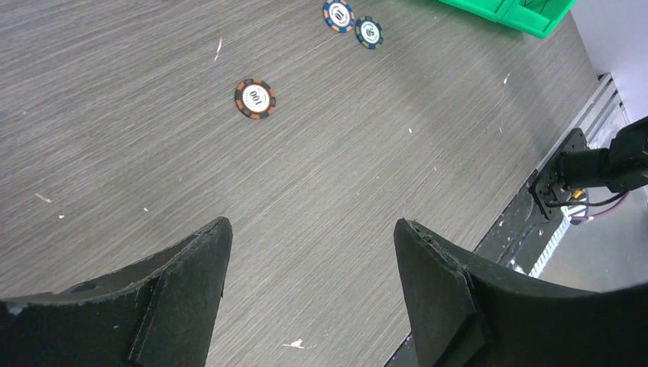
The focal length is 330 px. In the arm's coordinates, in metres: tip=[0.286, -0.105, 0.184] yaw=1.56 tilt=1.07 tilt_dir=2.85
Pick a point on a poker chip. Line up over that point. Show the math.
Poker chip: at (255, 99)
Going straight down, the gripper lands at: (233, 225)
Error right in the picture ≈ 0.016 m
Error up in the picture ≈ 0.122 m
Picture right, in the arm's axes = (cos(yaw), sin(yaw)) = (cos(1.56), sin(1.56)) = (0.011, 1.000)
Picture up, in the arm's axes = (-sin(yaw), cos(yaw)) = (-1.000, 0.011)
Move = error right × picture right + error up × picture up = 0.016 × (0.011, 1.000) + 0.122 × (-1.000, 0.011) = (-0.122, 0.017) m
New position = tip + move = (0.286, -0.105) + (-0.122, 0.017) = (0.164, -0.088) m
Distance to move = √((-0.122)² + 0.017²) = 0.123 m
Lined up already (within 0.02 m)? 0.123 ≥ 0.02, so no
